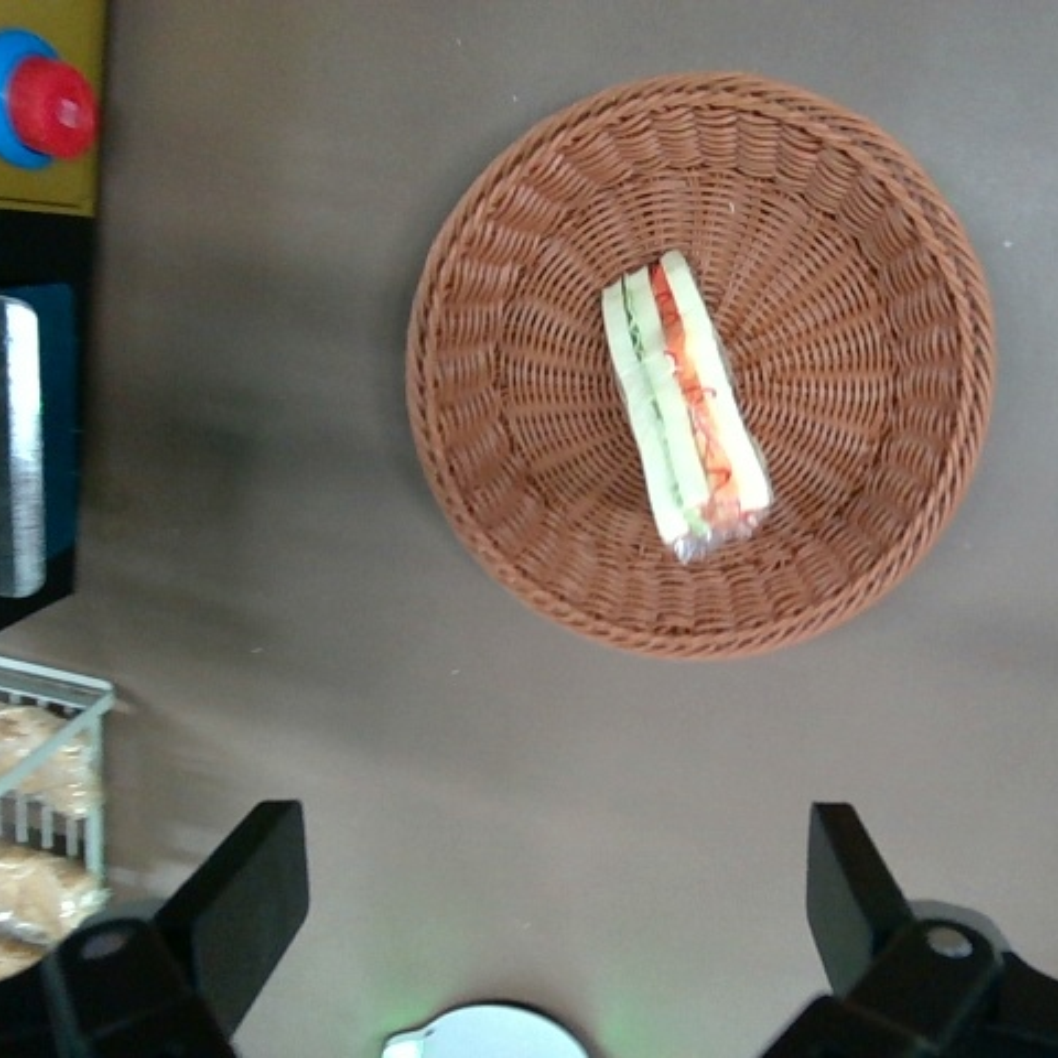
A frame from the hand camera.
The physical width of the basket comes out to 292 millimetres.
The distance from the camera to the sandwich comes out to 396 millimetres.
Measured point to point, the sandwich at x=684, y=408 and the basket at x=865, y=331 are 124 millimetres apart.
